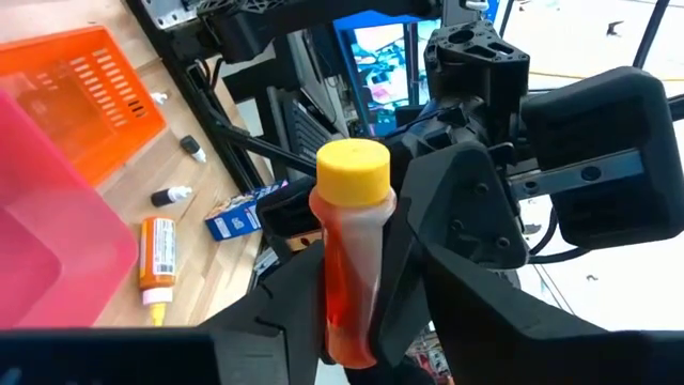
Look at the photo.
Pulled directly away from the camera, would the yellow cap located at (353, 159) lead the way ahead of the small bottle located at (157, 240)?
No
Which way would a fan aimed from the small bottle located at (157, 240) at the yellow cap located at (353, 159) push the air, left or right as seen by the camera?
Right
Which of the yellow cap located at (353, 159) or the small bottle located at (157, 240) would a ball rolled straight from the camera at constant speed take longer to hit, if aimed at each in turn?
The small bottle
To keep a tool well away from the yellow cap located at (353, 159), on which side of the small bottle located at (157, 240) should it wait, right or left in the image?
Left
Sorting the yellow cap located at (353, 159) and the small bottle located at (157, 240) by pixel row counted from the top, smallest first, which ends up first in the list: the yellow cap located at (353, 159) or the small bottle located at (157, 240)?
The yellow cap
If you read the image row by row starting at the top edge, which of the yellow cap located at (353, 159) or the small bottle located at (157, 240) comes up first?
The yellow cap
